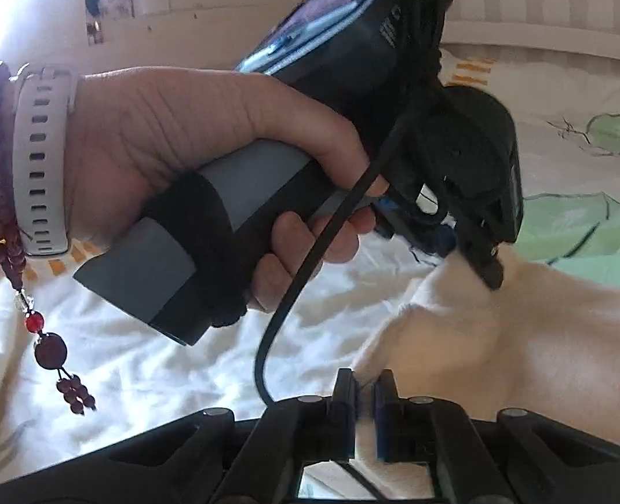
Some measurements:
What is the depth value of the spot at pixel <226, 289> in inches? Roughly is fine.
Answer:
5
What's the camera depth reading for the spot at pixel <212, 116> in inches? Roughly is fine.
Answer:
5
Depth of the spot at pixel <244, 327> from the viewer in inches? Roughly is fine.
Answer:
12
Report the depth value at the spot at pixel <247, 101>. Answer in inches. Roughly is fine.
Answer:
5
i need the depth for the spot at pixel <313, 77>
Answer in inches. Roughly is fine.
Answer:
5
What depth does the camera see the spot at pixel <243, 285> at in inches? Roughly is fine.
Answer:
5
distance from camera to the spot at pixel <458, 116> in inches? Roughly is fine.
Answer:
6
